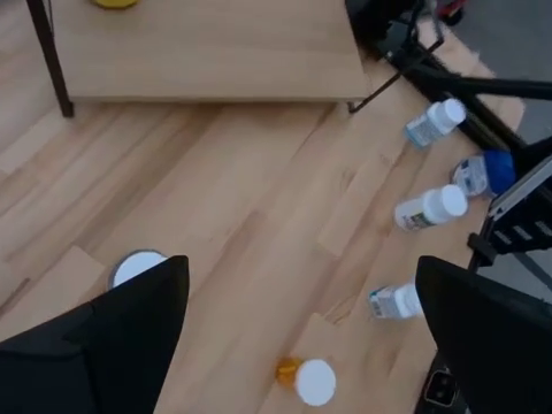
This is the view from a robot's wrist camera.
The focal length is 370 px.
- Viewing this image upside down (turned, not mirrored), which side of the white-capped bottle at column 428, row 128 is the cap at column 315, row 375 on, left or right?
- Right.
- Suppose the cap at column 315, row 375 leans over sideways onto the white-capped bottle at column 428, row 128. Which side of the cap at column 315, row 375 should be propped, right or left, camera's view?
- Right.
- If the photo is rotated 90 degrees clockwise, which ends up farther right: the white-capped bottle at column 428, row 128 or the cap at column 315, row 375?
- The white-capped bottle.
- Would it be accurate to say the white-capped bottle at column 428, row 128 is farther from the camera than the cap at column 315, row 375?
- Yes.
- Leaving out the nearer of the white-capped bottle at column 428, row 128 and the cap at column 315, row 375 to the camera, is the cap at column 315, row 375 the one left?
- No.
